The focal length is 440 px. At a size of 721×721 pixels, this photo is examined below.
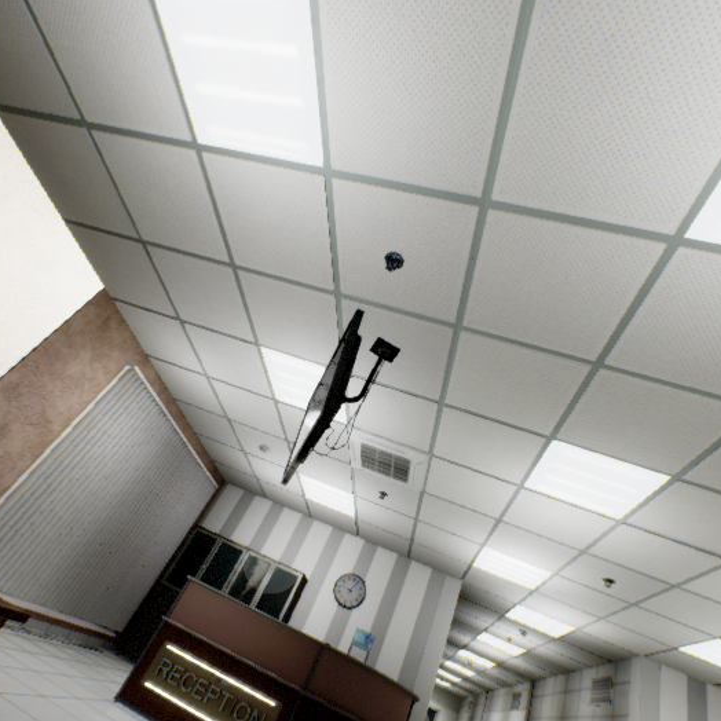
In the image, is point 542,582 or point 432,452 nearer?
point 432,452

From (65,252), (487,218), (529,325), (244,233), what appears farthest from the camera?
(65,252)

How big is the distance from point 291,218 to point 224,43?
1.03m

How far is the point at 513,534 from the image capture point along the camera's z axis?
5.48 meters

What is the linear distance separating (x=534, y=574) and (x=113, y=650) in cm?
683

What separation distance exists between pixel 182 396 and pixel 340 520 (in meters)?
3.56

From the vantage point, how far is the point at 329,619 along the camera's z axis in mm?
7265

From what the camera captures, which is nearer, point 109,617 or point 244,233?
point 244,233

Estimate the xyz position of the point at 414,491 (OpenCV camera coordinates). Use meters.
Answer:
(0.72, 1.76, 5.73)

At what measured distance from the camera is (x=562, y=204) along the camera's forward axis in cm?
244

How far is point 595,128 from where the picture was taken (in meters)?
2.15

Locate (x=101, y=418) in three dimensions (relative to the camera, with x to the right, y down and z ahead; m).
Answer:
(-3.22, 0.74, 5.42)

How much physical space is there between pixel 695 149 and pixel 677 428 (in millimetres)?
2031

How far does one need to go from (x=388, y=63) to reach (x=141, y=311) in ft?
13.2

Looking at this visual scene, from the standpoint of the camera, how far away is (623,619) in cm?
605

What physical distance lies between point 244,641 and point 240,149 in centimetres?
439

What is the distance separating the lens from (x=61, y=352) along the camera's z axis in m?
4.76

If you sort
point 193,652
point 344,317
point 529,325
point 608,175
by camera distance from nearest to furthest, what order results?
1. point 608,175
2. point 529,325
3. point 344,317
4. point 193,652

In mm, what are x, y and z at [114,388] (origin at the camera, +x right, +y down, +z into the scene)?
(-3066, 371, 5484)

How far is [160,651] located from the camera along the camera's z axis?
164 inches

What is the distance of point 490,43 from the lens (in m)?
2.09

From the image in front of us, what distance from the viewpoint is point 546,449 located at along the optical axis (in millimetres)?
4000

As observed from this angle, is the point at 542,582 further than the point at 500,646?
No
